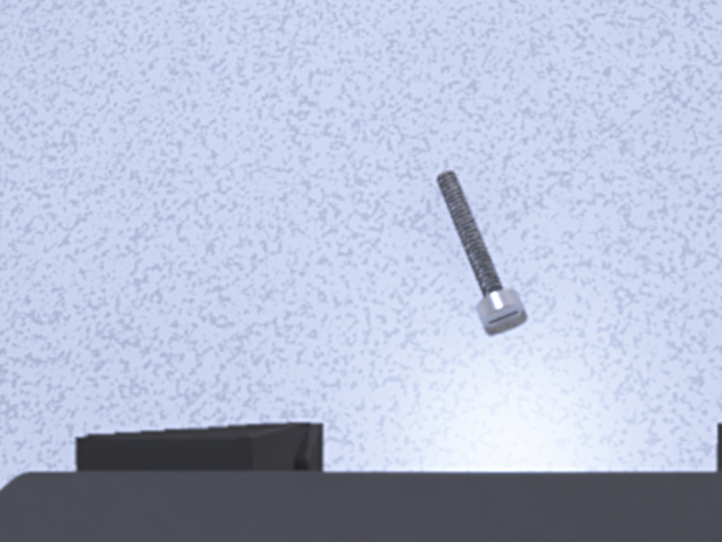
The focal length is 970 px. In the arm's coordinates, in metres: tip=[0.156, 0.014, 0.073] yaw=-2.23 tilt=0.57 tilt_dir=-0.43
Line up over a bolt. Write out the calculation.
Bolt: pixel (478, 257)
Spot straight below the gripper: (550, 536)
Error right in the picture ≈ -0.015 m
Error up in the picture ≈ 0.065 m
Picture right, in the arm's axes = (cos(yaw), sin(yaw)) = (cos(-2.23), sin(-2.23)) = (-0.612, -0.790)
Picture up, in the arm's axes = (-sin(yaw), cos(yaw)) = (0.790, -0.612)
Move = error right × picture right + error up × picture up = -0.015 × (-0.612, -0.790) + 0.065 × (0.790, -0.612) = (0.061, -0.028) m
Target = tip + move = (0.156, 0.014) + (0.061, -0.028) = (0.217, -0.014) m
Distance to move = √(0.061² + (-0.028)²) = 0.067 m
Lined up before moving (within 0.02 m)? 0.067 ≥ 0.02, so no
